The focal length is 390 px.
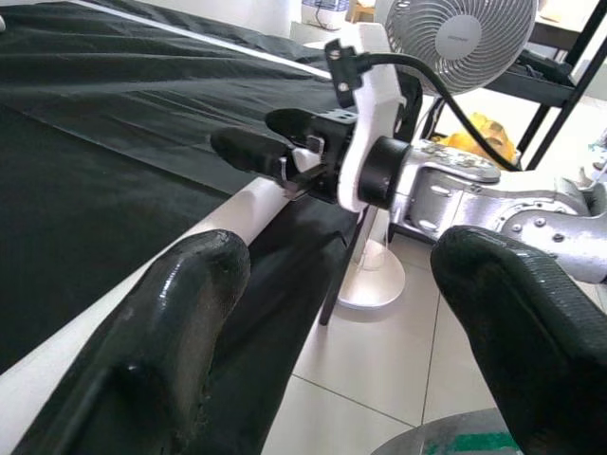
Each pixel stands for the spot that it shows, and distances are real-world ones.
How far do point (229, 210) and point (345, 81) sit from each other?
0.373 ft

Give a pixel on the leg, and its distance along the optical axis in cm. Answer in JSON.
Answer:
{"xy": [236, 213], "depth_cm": 26.4}

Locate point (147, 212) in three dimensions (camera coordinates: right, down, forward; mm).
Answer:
(-123, -11, 295)

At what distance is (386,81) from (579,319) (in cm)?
19.6

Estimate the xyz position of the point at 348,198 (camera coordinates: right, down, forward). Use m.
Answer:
(0.028, -0.019, 0.259)

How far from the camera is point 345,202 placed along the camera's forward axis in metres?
0.264

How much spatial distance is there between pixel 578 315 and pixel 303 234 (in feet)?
0.856

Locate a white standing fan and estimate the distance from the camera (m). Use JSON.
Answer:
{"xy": [459, 39], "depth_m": 0.704}

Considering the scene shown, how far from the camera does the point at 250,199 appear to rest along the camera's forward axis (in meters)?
0.282

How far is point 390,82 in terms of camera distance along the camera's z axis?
0.229 meters

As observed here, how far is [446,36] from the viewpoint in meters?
0.707

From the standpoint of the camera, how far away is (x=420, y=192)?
241 mm

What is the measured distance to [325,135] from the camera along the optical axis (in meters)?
0.258

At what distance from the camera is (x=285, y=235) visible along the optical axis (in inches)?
12.32

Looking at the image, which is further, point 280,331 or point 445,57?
point 445,57

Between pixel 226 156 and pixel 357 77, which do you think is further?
pixel 226 156

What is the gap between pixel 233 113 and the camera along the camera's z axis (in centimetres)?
51.0

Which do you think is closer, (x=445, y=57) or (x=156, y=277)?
(x=156, y=277)

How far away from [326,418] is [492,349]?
918 millimetres
